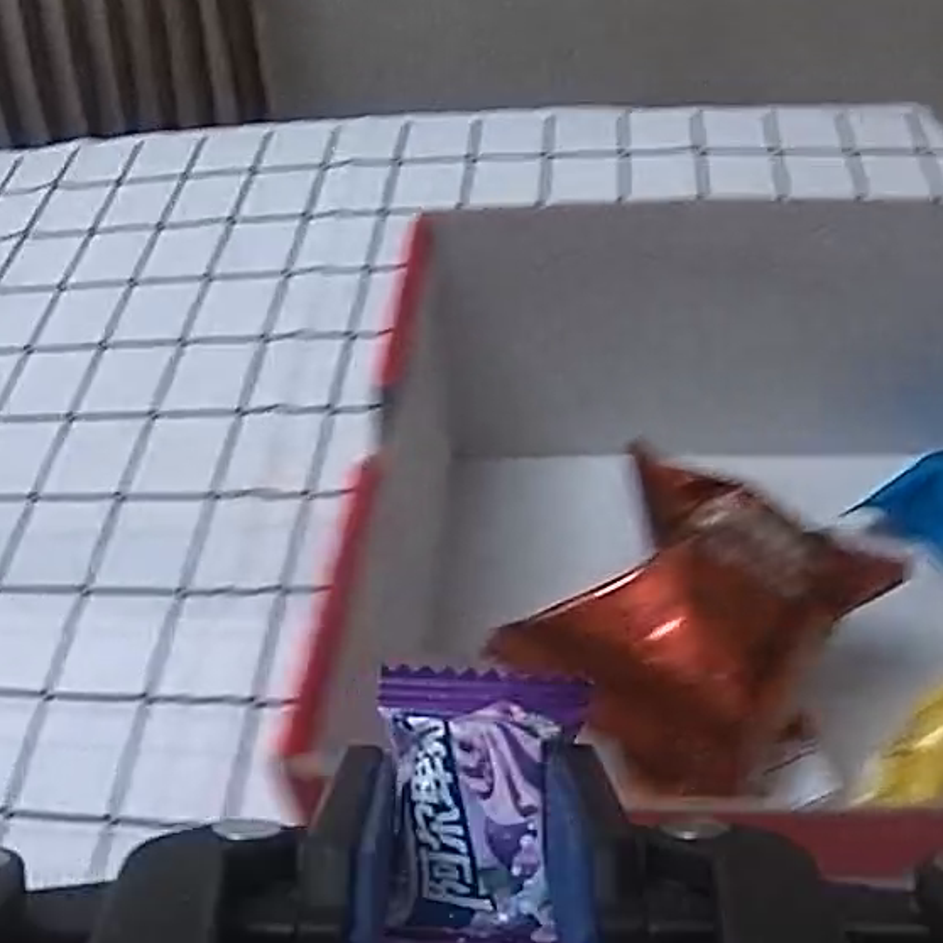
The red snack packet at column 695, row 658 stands 82 mm high.
